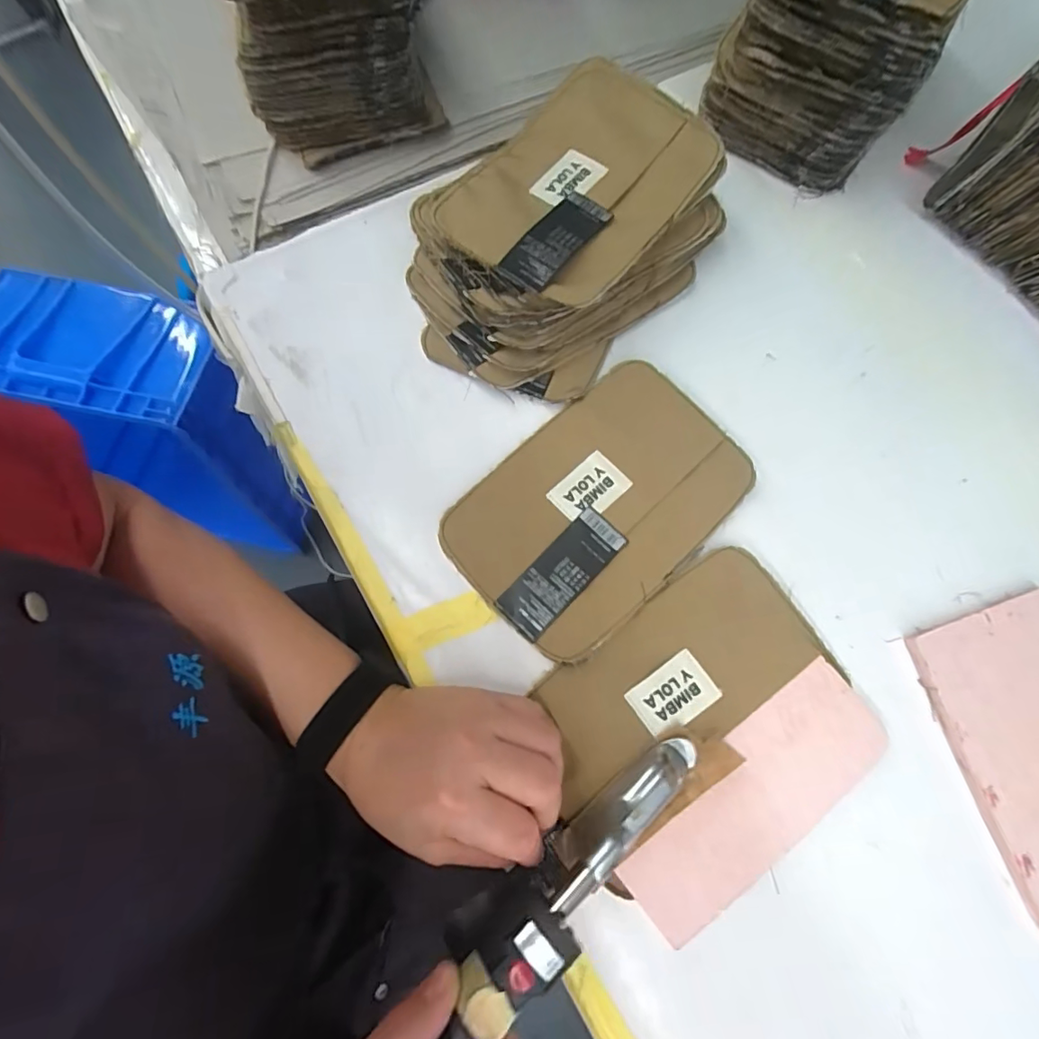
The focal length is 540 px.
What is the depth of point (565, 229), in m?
0.351
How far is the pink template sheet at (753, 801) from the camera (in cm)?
31.4
